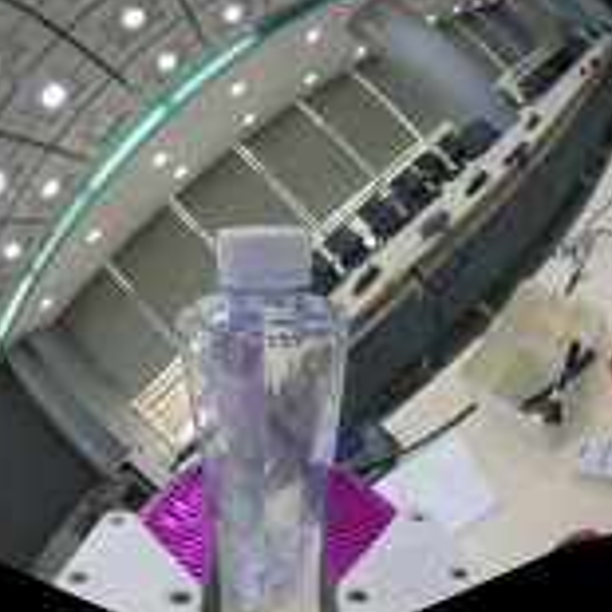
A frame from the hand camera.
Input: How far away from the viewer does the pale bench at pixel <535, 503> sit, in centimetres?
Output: I'd say 29.8 cm.
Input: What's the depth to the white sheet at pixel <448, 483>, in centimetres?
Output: Roughly 44.9 cm.
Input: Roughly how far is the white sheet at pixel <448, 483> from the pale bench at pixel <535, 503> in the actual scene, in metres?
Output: Around 0.169 m, point to point.
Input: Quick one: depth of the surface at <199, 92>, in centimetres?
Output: Depth: 284.5 cm.
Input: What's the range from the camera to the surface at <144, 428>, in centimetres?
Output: About 454.8 cm.
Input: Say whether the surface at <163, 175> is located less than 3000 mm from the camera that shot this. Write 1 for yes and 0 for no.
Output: 0
